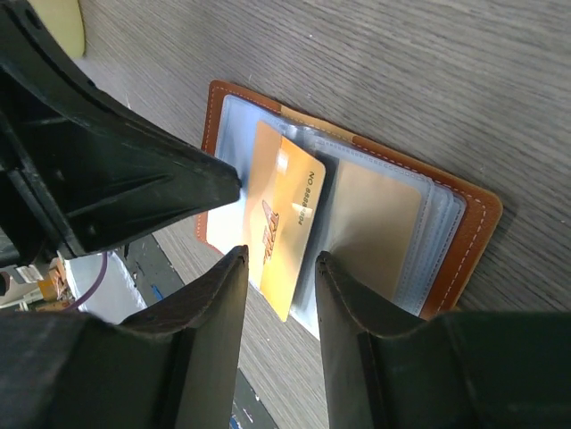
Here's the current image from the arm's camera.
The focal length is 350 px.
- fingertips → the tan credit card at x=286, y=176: 3.5 cm
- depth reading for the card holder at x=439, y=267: 11.4 cm
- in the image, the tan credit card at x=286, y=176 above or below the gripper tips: Above
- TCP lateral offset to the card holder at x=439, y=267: Right: 5.3 cm
